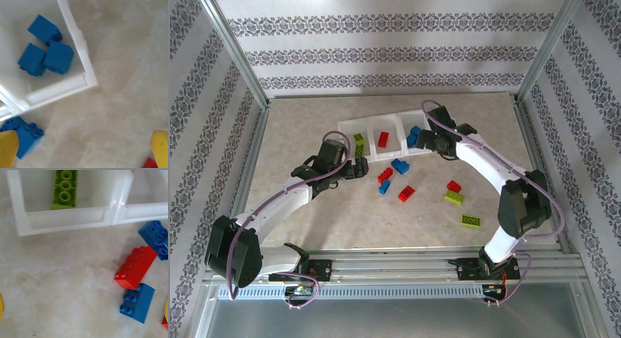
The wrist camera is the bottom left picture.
Straight-line range from the fingertips to the blue brick at x=137, y=302: 142 mm.
The fingertips would draw level with the tray at x=64, y=219 after a forward move of 113 mm.
For the TCP to aim directly at the tray at x=64, y=219, the required in-plane correction is 22 mm to the left and 11 mm up.
